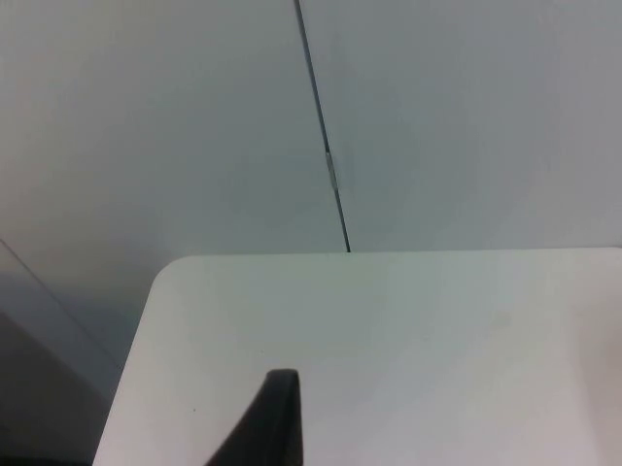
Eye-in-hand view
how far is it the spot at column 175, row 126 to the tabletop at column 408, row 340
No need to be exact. 29 centimetres
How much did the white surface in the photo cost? Can't tell from the photo.
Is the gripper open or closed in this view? It can't be told for sure, because only a dark pointed shape shows at the bottom edge.
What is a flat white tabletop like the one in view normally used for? It is normally used for putting things on or working at.
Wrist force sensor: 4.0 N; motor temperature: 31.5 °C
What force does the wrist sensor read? 4.0 N
